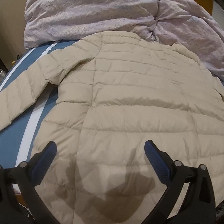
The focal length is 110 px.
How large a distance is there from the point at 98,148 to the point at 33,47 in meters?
0.575

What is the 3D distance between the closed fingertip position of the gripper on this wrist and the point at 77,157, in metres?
0.048

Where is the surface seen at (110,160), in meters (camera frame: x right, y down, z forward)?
(-0.001, 0.068, 0.138)

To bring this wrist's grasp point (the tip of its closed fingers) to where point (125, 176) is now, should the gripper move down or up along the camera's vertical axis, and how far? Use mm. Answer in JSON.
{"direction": "down", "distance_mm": 54}

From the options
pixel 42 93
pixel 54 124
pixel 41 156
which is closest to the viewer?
pixel 41 156

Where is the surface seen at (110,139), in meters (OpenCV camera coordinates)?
(-0.002, 0.040, 0.151)

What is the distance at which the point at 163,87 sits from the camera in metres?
0.208

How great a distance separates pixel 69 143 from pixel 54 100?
4.44 inches

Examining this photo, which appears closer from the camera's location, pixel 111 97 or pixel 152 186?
pixel 152 186

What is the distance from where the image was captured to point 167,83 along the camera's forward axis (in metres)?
0.219

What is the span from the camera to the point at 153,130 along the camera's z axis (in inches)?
6.27

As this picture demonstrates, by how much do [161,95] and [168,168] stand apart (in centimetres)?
15.3

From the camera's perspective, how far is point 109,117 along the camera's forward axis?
6.59 inches

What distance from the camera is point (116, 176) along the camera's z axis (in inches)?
5.12

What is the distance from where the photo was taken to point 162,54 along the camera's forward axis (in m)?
0.272

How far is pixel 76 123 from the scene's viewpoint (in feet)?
0.523

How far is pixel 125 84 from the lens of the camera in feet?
0.655

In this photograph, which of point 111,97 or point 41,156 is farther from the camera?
point 111,97

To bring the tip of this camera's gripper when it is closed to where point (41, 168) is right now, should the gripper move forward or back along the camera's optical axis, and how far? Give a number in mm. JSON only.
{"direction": "back", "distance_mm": 65}

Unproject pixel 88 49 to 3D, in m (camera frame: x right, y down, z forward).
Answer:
(-0.064, -0.180, 0.261)

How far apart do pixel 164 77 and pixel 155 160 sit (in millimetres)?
206

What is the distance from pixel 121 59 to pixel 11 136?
327mm

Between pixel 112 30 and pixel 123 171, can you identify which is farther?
pixel 112 30

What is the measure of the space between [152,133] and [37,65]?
0.333 meters

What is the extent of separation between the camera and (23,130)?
0.166 meters

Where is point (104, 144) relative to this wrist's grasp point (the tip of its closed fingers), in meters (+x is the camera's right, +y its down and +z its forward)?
(0.003, 0.011, 0.018)

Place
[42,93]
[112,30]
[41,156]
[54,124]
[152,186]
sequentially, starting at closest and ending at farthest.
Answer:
[41,156]
[152,186]
[54,124]
[42,93]
[112,30]
